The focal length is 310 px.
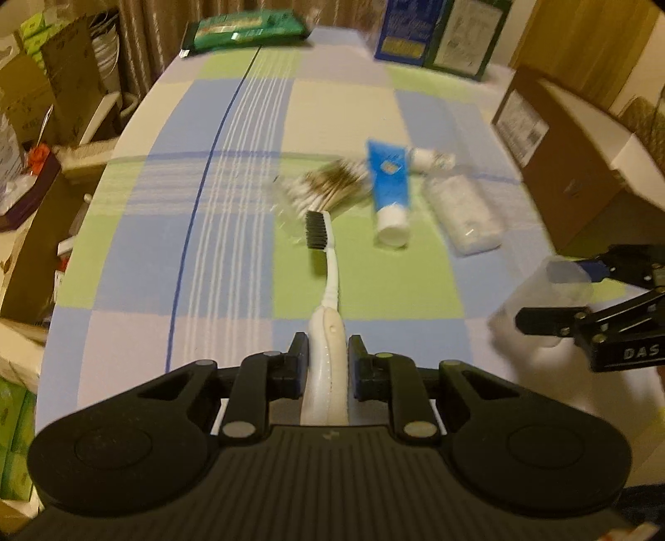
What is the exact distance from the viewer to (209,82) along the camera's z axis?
35.1cm

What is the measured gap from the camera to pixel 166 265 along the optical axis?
0.216 m

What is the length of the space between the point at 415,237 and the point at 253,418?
8.82 inches

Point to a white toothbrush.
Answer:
(328,291)

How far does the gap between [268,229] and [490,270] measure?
0.197 metres

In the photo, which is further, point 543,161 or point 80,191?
point 80,191

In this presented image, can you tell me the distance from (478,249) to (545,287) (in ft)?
0.296

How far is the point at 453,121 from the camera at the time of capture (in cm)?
37.2

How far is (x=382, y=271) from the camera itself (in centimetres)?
23.8

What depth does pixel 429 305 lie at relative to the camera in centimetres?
22.7

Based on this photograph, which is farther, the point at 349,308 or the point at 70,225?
the point at 70,225

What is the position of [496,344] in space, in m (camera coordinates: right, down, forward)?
(0.132, 0.062, 0.215)

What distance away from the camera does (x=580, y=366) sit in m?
0.209

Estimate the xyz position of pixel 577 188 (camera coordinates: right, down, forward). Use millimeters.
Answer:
(257, -80, 236)

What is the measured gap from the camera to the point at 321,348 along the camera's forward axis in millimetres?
139

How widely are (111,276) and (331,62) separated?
1.429ft

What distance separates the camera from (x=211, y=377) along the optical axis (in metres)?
0.086

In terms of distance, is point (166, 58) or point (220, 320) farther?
point (166, 58)
